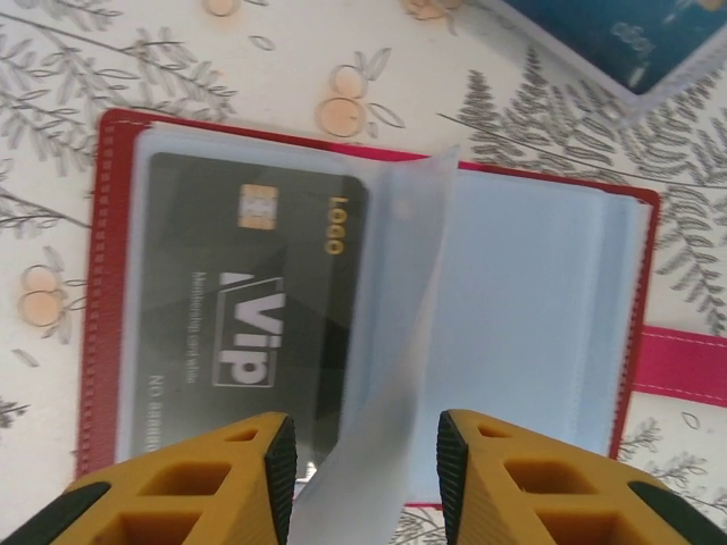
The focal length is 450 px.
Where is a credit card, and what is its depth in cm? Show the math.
Pixel: (235, 335)
Endpoints: (137, 303), (349, 330)
Size in the image = √((349 − 137)² + (330 − 303)²) = 214 px
Physical size ≈ 5.8 cm
Distance from the camera = focal length × physical size ÷ size in the image = 450 × 5.8 ÷ 214 = 12.2 cm
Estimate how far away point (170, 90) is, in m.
0.118
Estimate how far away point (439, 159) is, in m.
0.129
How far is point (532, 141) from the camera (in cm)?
13.3
